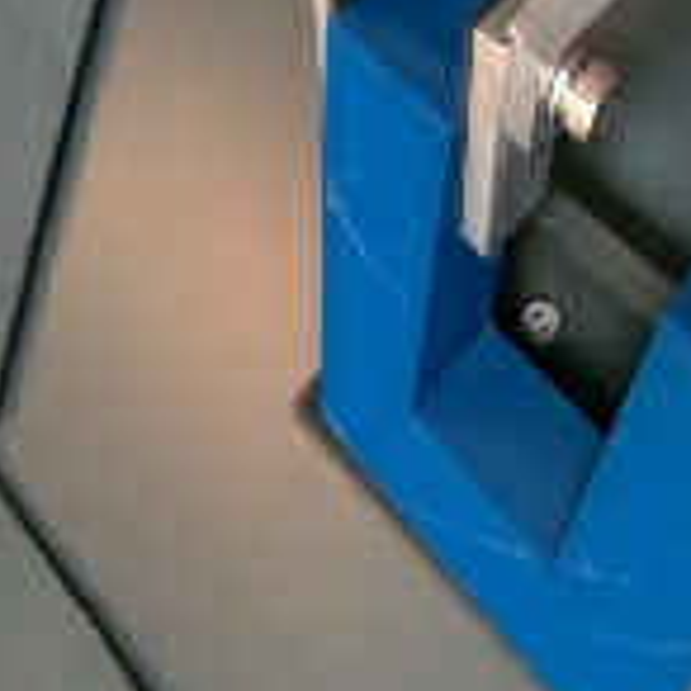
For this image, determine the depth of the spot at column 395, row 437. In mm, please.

181

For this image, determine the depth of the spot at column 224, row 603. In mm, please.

296

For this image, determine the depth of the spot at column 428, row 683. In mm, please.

253

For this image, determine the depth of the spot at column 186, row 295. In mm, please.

287

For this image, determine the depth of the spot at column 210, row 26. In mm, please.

266

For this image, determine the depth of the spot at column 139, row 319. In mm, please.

302

